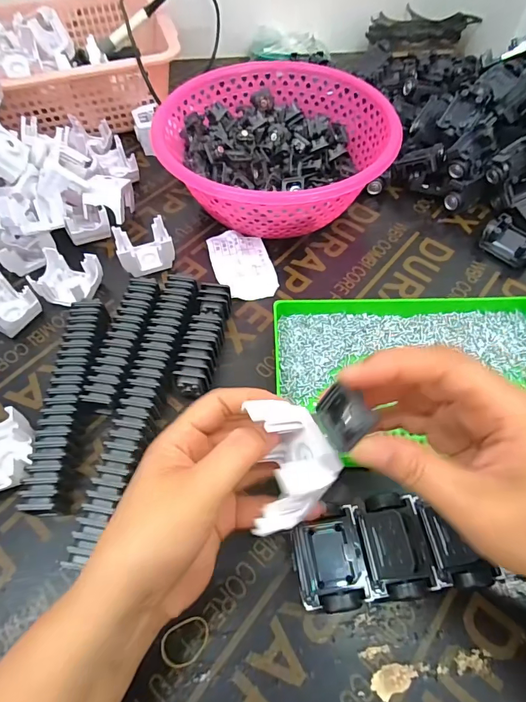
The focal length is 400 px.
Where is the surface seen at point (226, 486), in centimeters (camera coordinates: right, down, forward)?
(-1.8, 6.7, 19.8)

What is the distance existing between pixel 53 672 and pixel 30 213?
1.395ft

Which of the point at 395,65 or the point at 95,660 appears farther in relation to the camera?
the point at 395,65

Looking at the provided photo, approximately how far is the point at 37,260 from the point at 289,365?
30.9 cm

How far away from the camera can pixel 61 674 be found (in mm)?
173

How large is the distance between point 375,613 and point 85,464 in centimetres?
24.6

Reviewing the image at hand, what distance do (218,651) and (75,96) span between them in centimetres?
61.7

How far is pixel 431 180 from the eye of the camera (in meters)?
0.487

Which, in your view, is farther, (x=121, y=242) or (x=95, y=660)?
(x=121, y=242)

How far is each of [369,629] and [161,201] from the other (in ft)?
1.604

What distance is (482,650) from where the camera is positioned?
0.869ft

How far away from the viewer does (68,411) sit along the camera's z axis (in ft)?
1.073

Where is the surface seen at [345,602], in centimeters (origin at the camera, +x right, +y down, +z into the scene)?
(5.0, 15.3, 24.4)

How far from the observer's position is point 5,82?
0.465m

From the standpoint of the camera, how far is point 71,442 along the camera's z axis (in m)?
0.326

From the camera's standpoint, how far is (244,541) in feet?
0.984

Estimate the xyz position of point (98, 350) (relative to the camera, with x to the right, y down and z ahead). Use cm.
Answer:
(-14.7, -0.1, 35.7)

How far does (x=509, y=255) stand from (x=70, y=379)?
462 mm

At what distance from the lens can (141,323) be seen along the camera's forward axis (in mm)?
373

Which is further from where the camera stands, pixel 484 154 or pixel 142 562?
pixel 484 154

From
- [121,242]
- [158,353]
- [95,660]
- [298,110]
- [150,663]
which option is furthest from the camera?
[298,110]

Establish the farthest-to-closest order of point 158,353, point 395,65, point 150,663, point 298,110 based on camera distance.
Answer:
point 395,65
point 298,110
point 158,353
point 150,663

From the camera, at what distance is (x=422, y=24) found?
633 mm
